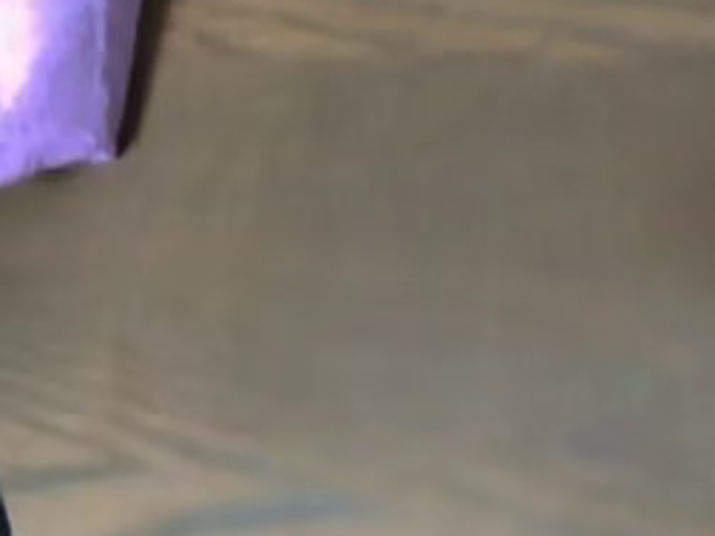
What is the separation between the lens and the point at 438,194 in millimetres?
346

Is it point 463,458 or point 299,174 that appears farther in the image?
point 299,174

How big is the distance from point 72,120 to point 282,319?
0.130 m

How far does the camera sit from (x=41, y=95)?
15.46 inches

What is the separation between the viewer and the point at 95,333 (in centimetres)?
37.9

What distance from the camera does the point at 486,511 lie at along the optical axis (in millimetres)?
296

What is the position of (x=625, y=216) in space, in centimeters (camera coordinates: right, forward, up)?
(9.4, 31.5, 1.8)

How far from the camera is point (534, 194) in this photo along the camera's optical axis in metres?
0.332

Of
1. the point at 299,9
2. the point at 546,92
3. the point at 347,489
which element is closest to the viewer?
the point at 347,489

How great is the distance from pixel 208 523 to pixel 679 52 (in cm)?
24.0

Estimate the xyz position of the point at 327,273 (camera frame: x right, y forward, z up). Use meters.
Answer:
(-0.010, 0.351, -0.002)

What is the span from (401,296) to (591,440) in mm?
85

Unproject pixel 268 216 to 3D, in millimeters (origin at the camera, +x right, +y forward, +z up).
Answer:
(-35, 371, 21)

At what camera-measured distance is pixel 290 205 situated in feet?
1.210

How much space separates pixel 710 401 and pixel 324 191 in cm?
16.5

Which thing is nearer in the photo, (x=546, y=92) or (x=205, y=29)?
(x=546, y=92)

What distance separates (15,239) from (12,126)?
53mm

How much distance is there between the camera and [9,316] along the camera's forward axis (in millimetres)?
399

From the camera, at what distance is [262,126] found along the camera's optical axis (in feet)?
1.279

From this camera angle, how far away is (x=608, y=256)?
1.025 ft

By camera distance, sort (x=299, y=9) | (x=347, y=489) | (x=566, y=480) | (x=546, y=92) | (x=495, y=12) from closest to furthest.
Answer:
(x=566, y=480) < (x=347, y=489) < (x=546, y=92) < (x=495, y=12) < (x=299, y=9)

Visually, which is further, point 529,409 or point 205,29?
point 205,29

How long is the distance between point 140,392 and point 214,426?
0.119 ft
